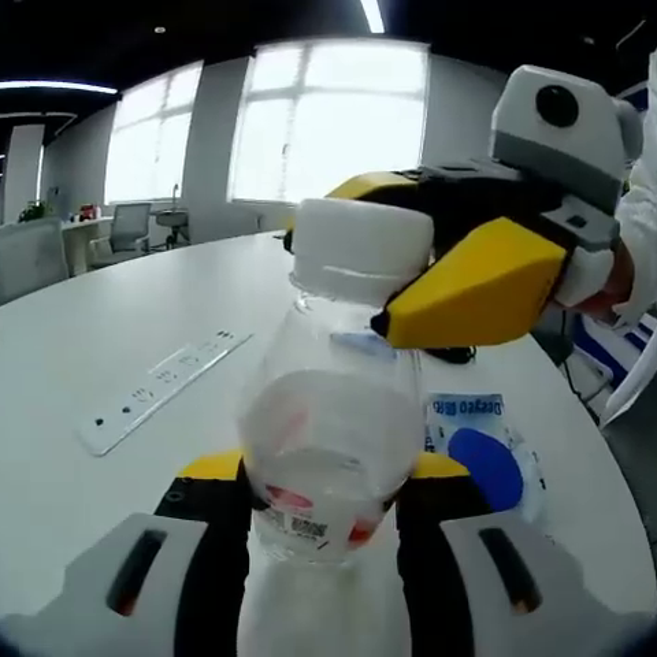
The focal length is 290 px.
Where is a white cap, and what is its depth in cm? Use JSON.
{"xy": [359, 249], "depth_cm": 6.1}
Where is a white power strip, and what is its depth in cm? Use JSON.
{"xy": [121, 416], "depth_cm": 22.2}
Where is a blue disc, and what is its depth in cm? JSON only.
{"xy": [493, 466], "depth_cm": 21.0}
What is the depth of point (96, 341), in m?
0.327
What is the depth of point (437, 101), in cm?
168.4
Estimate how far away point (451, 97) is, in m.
1.629
